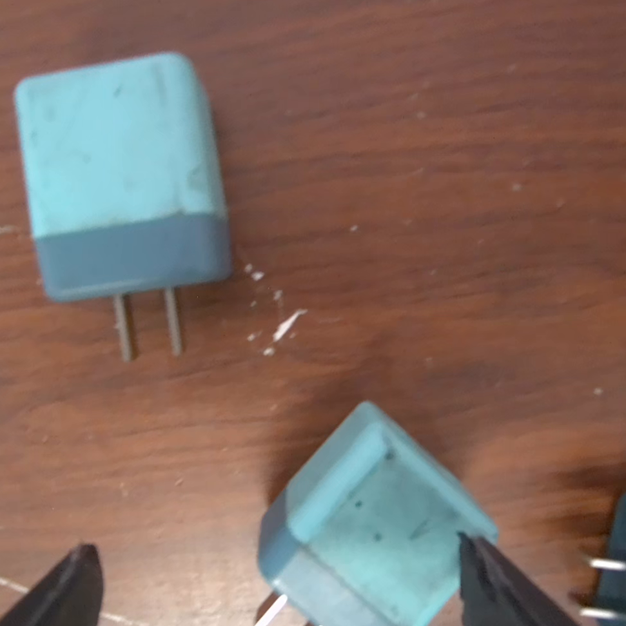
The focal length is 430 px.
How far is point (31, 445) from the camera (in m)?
0.129
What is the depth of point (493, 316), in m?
0.118
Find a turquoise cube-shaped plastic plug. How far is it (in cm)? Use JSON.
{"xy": [371, 536], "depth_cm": 10.1}
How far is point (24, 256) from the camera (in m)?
0.123
